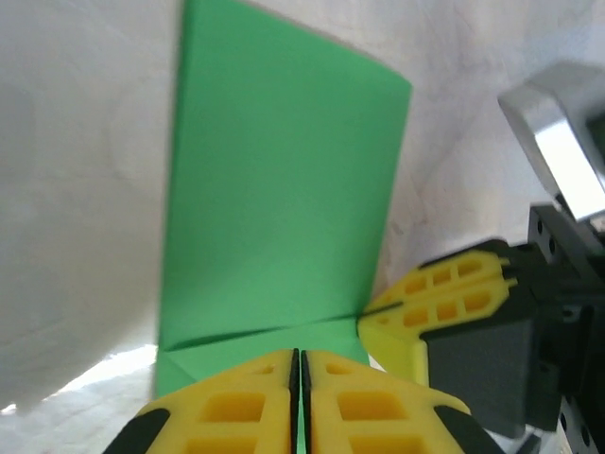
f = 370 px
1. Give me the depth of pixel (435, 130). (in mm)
Maybe 183 millimetres.
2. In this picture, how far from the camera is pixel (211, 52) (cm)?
10 centimetres, roughly.
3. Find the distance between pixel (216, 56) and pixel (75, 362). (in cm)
Close to 9 centimetres.
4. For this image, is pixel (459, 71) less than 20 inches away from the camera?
yep
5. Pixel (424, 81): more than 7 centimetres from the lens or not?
yep
